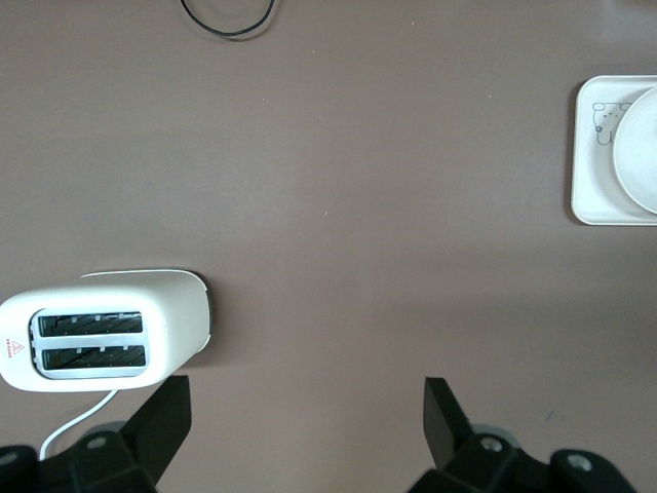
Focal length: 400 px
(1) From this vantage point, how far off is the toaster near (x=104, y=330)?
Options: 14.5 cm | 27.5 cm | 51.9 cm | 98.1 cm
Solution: 51.9 cm
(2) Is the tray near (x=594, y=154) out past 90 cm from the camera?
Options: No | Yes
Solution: No
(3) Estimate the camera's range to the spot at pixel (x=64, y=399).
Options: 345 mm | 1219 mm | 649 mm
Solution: 649 mm
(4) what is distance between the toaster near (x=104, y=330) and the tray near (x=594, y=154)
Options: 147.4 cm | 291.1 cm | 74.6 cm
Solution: 74.6 cm
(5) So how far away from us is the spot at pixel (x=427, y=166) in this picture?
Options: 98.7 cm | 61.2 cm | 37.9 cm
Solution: 61.2 cm
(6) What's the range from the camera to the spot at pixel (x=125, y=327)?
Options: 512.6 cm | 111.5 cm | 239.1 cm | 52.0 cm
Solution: 52.0 cm
